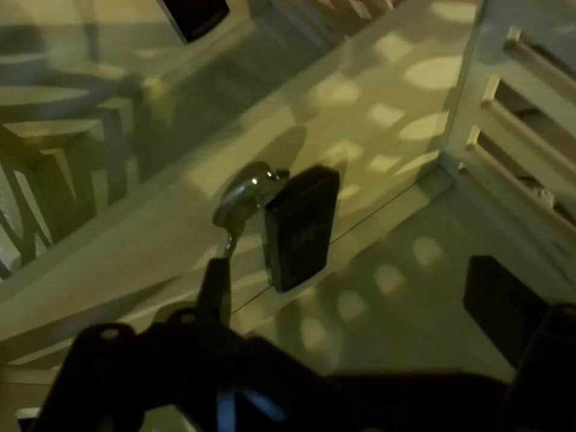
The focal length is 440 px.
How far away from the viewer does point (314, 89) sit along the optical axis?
0.23m

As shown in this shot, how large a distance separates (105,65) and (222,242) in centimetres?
34.3

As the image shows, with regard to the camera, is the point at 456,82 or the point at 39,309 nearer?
the point at 39,309

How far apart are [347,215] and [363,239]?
45 millimetres

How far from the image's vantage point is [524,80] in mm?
269

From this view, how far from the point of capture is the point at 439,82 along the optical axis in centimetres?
29.6

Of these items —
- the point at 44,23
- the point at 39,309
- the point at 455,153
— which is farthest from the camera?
the point at 44,23

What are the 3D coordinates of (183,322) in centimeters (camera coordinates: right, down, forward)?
(-2.7, 2.7, 11.1)

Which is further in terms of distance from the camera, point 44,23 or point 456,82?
point 44,23

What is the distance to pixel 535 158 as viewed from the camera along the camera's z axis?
0.31m

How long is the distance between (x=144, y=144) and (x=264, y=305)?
0.28 m

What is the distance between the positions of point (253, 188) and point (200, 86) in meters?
0.37

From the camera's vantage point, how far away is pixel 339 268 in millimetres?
429

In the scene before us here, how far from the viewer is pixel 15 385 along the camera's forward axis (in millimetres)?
280

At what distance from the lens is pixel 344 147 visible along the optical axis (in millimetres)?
293

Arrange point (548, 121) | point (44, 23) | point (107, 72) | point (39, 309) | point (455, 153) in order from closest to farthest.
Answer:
1. point (39, 309)
2. point (548, 121)
3. point (455, 153)
4. point (44, 23)
5. point (107, 72)

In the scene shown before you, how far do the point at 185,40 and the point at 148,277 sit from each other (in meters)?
0.38

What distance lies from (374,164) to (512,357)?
0.22m

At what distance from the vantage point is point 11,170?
50.3cm

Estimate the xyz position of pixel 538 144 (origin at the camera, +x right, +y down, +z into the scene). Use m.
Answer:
(0.166, -0.048, 0.301)

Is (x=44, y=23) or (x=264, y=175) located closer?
(x=264, y=175)

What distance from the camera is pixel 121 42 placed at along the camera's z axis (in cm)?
50.9

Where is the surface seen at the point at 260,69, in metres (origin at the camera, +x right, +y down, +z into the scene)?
(-0.037, -0.190, 0.569)
